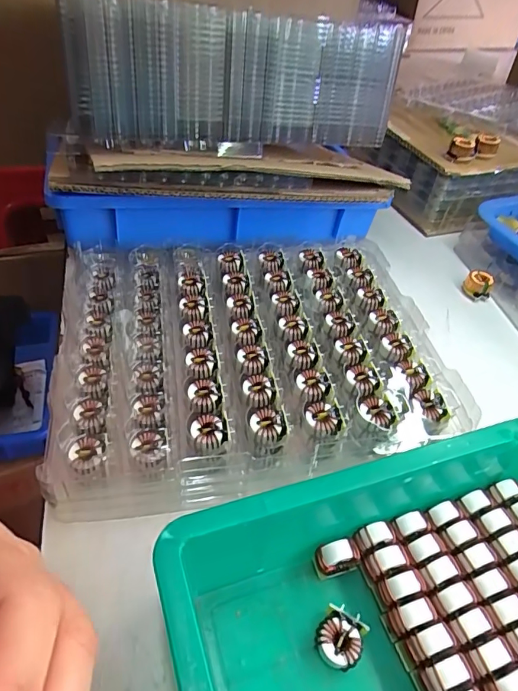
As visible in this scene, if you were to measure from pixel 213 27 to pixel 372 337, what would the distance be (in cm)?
32.4

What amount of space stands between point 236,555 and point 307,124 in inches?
16.09

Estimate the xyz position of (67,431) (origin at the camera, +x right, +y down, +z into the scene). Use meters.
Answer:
(-0.130, 0.059, 0.310)

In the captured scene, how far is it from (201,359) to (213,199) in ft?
0.617

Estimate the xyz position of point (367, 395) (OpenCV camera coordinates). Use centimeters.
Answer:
(8.2, 3.8, 34.5)

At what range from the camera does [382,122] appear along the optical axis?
48.2 cm

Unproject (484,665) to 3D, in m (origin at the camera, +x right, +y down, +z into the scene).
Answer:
(0.120, 0.170, 0.241)

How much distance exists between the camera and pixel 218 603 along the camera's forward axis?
0.895 ft

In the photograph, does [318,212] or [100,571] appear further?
[318,212]

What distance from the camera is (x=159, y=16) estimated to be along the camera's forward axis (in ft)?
1.281

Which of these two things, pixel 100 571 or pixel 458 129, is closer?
pixel 100 571

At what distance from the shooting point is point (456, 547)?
28.4 centimetres

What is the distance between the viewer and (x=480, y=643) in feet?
0.811

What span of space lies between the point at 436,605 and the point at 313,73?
0.458 metres

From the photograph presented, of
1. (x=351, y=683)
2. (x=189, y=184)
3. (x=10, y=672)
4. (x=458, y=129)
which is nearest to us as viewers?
(x=10, y=672)

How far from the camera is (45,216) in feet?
4.416

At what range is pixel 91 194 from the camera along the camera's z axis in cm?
41.9

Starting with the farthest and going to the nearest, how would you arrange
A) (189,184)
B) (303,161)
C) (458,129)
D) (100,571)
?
(458,129) > (303,161) > (189,184) > (100,571)

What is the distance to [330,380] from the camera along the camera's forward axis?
351 mm

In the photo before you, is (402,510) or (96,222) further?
(96,222)

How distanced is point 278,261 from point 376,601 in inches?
12.04

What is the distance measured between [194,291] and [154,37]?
22.2 cm

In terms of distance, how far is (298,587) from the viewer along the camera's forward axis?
11.20 inches
